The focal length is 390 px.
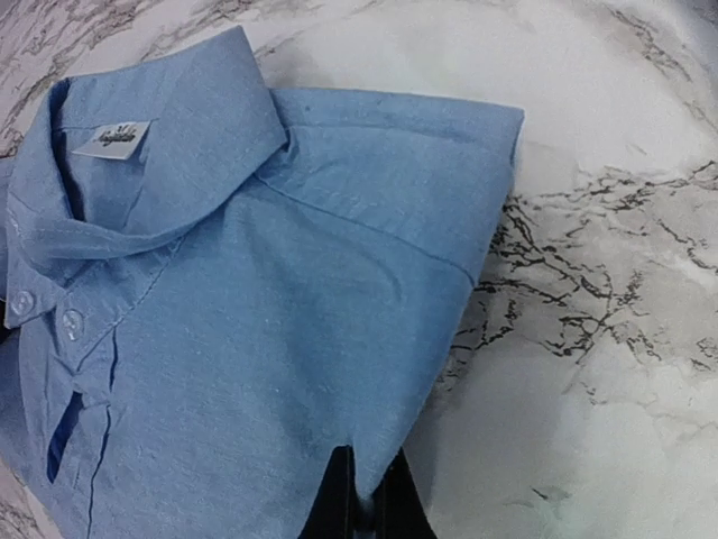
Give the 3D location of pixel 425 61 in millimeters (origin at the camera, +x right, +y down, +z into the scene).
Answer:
(28, -75, 126)

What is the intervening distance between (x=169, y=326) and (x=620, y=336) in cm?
14.4

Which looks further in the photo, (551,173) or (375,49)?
(375,49)

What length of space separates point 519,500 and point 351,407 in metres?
0.068

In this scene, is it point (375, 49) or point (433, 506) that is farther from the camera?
point (375, 49)

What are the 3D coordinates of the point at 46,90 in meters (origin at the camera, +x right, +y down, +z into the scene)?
(-0.237, -0.138, 0.216)

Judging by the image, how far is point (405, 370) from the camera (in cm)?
9.8

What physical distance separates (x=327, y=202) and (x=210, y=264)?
41mm

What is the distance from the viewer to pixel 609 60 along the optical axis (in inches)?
4.14

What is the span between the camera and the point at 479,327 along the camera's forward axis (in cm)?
11.3

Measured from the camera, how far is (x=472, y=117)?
0.375ft

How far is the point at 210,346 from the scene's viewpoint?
11.1cm

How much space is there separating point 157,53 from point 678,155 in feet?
0.803

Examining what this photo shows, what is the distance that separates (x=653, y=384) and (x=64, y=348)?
218mm

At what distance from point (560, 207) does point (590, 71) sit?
0.179 feet

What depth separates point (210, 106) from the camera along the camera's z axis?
4.55 inches

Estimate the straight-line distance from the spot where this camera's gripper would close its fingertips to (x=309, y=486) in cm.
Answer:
1.9

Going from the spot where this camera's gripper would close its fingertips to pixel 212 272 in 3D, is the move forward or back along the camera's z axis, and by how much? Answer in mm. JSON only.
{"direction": "forward", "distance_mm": 21}

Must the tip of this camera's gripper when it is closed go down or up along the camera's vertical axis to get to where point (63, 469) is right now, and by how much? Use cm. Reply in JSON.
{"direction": "down", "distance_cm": 4.1}

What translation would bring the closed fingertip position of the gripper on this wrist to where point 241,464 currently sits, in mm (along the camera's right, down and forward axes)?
(-34, 9, 11)

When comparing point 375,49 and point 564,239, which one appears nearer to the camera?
point 564,239

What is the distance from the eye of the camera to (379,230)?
109mm

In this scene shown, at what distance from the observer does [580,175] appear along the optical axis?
10.7cm

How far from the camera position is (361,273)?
0.351 ft

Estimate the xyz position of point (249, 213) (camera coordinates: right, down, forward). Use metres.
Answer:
(-0.031, -0.016, 0.115)
